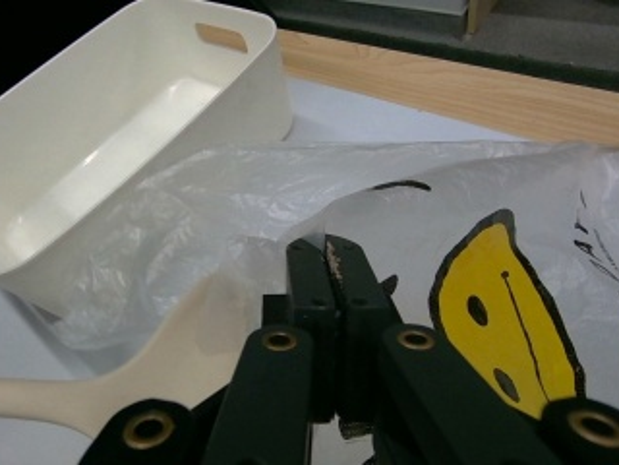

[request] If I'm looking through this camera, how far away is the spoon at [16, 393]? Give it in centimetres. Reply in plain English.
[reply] The spoon at [16, 393] appears at a camera distance of 15 cm.
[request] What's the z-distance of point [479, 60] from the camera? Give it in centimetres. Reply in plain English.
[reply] Point [479, 60] has a depth from the camera of 132 cm.
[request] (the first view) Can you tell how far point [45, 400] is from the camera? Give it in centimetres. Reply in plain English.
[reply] The distance between the lens and point [45, 400] is 15 cm.
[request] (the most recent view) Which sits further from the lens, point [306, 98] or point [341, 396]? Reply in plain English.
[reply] Looking at point [341, 396] and point [306, 98], the one further back is point [306, 98].
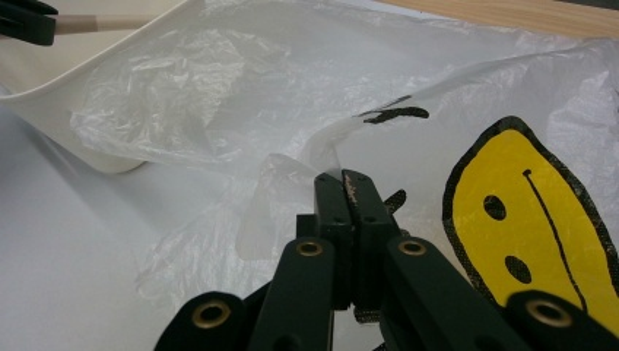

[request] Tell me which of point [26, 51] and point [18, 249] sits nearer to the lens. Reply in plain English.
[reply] Of point [26, 51] and point [18, 249], the shallower in depth is point [18, 249].
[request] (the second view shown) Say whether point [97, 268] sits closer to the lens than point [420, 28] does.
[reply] yep
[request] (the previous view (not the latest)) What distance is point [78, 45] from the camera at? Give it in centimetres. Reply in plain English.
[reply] The z-distance from the camera to point [78, 45] is 38 cm.
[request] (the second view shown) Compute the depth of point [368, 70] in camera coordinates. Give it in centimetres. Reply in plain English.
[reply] Point [368, 70] is at a depth of 27 cm.
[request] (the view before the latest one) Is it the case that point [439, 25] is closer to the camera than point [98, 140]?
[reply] nope
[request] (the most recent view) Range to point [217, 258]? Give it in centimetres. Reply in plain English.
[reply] The distance between the camera and point [217, 258] comes out to 20 cm.
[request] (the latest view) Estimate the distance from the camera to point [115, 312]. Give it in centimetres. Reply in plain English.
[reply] Point [115, 312] appears at a camera distance of 20 cm.
